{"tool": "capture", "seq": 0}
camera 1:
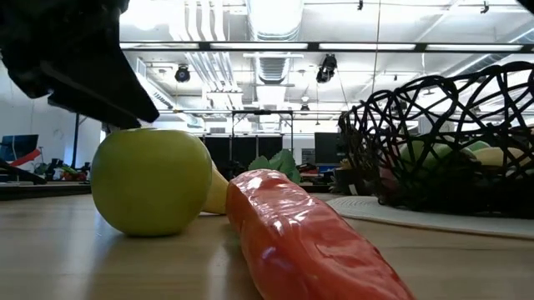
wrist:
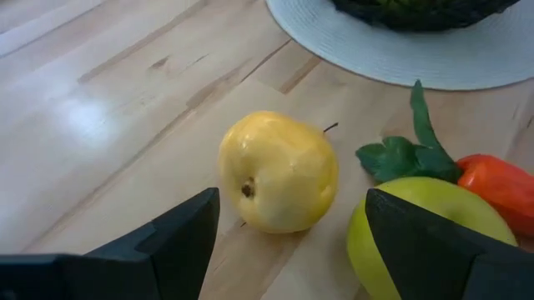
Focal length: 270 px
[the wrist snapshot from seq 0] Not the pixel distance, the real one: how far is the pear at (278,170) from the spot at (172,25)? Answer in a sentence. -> The spot at (172,25) lies at a distance from the pear at (278,170) of about 26.6 cm.
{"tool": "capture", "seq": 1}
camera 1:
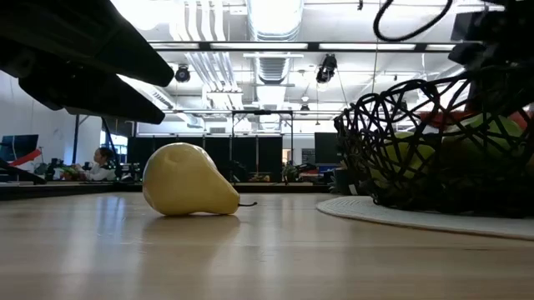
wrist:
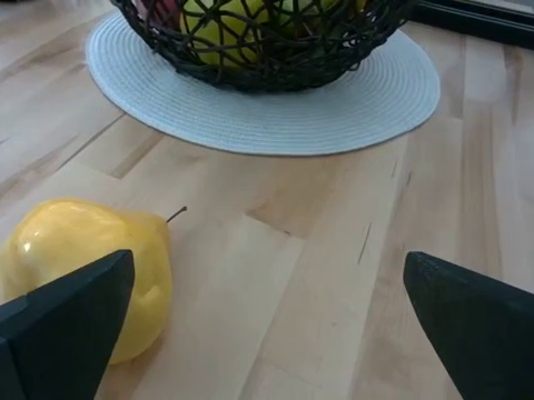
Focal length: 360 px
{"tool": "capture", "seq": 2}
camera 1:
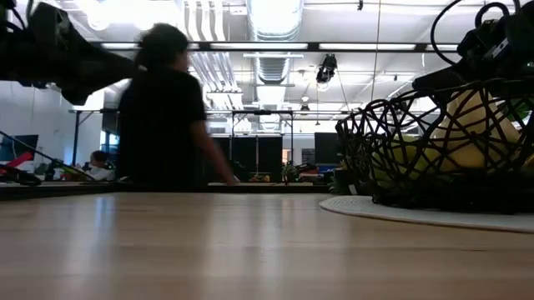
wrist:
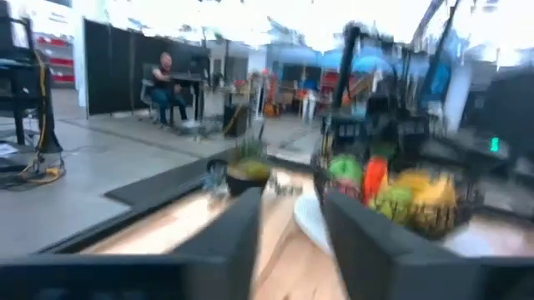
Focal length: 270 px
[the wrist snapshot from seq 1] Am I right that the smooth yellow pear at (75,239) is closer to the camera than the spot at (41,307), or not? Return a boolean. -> False
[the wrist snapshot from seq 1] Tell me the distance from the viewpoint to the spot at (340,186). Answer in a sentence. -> From where the picture was taken, the spot at (340,186) is about 28.8 cm away.
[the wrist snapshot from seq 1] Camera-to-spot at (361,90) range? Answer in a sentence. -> The spot at (361,90) is at a depth of 37.9 cm.
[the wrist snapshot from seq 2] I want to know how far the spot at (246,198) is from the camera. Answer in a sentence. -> The picture puts the spot at (246,198) at a depth of 9.5 cm.
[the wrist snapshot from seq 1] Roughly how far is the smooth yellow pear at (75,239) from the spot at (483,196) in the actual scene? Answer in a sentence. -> From the smooth yellow pear at (75,239) to the spot at (483,196) it is 29.9 cm.
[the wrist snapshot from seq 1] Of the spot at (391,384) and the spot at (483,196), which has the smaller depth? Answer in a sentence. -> Of the spot at (391,384) and the spot at (483,196), the camera is closer to the spot at (391,384).
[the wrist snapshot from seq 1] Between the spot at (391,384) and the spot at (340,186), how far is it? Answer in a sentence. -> A string stretched from the spot at (340,186) to the spot at (391,384) would measure 14.4 cm.
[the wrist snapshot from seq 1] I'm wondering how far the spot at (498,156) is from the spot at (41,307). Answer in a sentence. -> The distance of the spot at (41,307) from the spot at (498,156) is about 37.6 cm.
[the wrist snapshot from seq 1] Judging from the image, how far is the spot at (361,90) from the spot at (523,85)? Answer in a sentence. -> As the crow flies, the spot at (361,90) to the spot at (523,85) is 19.9 cm.
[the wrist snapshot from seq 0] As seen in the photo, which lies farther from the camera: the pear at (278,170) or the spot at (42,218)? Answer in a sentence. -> Looking at the pear at (278,170) and the spot at (42,218), the one further back is the spot at (42,218).
